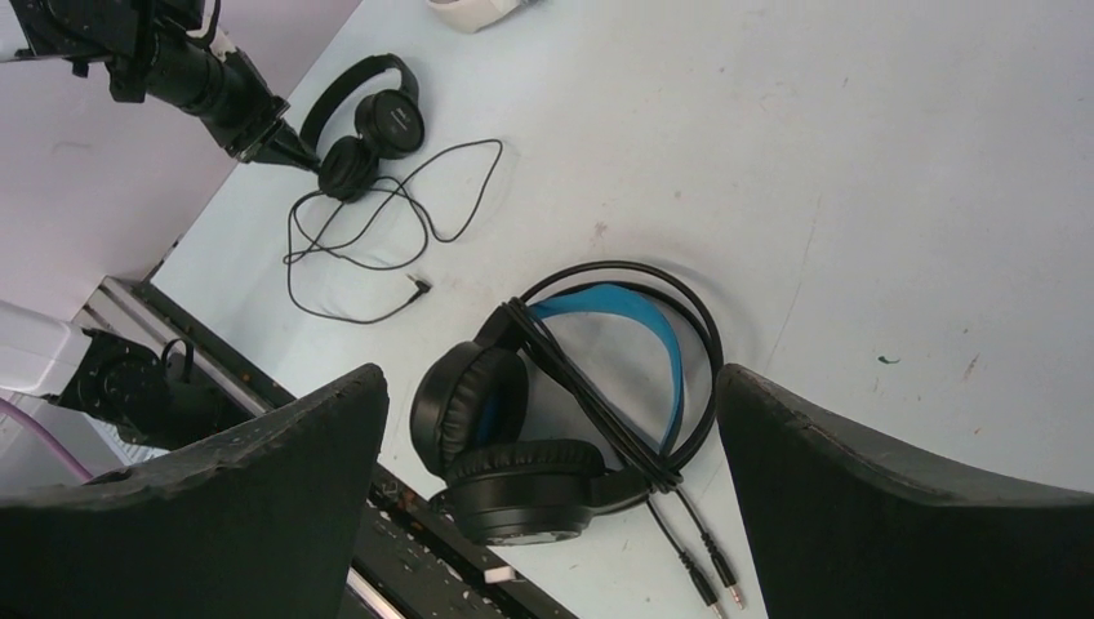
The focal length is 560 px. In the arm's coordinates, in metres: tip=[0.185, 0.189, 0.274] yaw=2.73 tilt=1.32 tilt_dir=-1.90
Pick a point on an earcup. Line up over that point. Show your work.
Earcup: pixel (564, 457)
Going straight down, the gripper lands at: (689, 486)
Offset right in the image: about -0.062 m
Offset up in the image: about 0.012 m
Image right, in the arm's axes = (cos(yaw), sin(yaw)) = (cos(2.73), sin(2.73)) = (-0.916, 0.400)
Image up, in the arm's axes = (-sin(yaw), cos(yaw)) = (-0.400, -0.916)
Move = offset right * image right + offset up * image up = -0.062 * (-0.916, 0.400) + 0.012 * (-0.400, -0.916) = (0.052, -0.036) m
Target = tip + move = (0.185, 0.189) + (0.052, -0.036) = (0.237, 0.153) m
Length of the move = sqrt(0.052^2 + (-0.036)^2) = 0.063 m
Lined up already (within 0.02 m)? 0.063 >= 0.02, so no
